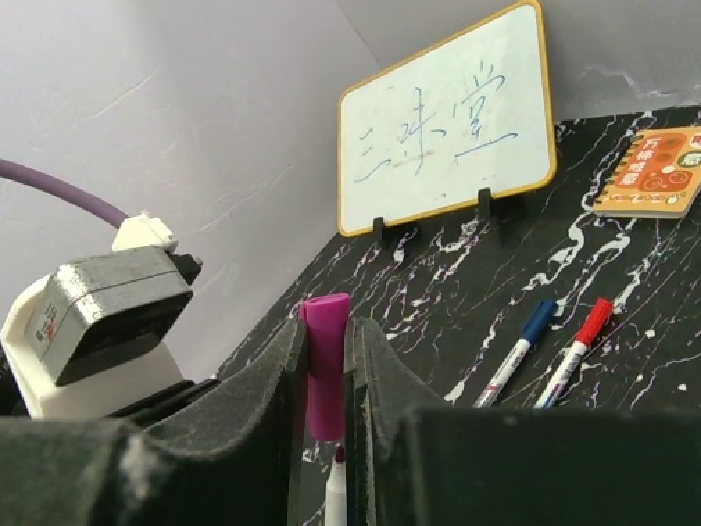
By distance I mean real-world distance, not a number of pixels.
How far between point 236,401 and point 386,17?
2.480 ft

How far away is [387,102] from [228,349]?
0.398 metres

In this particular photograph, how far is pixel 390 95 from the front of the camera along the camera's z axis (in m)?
0.694

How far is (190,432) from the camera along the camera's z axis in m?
0.071

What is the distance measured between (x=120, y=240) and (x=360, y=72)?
685mm

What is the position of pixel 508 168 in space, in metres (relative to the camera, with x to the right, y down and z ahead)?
(0.161, -0.096, 0.553)

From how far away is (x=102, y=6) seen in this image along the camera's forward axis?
0.646 m

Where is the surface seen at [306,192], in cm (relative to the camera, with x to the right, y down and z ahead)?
(-6.5, -10.4, 80.7)

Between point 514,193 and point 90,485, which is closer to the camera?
point 90,485

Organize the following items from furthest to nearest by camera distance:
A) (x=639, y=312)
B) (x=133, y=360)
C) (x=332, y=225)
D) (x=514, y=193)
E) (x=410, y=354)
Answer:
(x=332, y=225), (x=514, y=193), (x=410, y=354), (x=639, y=312), (x=133, y=360)

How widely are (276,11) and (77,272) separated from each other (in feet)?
2.231

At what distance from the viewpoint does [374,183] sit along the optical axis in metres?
0.688

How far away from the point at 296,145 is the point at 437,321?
1.264 feet

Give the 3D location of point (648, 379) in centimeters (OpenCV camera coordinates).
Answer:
(19.3, 7.5, 34.7)

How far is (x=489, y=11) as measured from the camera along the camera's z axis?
0.626m

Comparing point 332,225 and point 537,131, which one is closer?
point 537,131

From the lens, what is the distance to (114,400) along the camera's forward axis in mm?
195

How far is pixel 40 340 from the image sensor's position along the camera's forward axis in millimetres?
175

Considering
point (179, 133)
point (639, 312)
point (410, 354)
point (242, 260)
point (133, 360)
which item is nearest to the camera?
point (133, 360)

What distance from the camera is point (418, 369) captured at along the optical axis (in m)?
0.491

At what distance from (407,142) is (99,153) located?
1.227 ft

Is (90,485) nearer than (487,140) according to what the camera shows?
Yes

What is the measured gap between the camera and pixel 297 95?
78.1cm
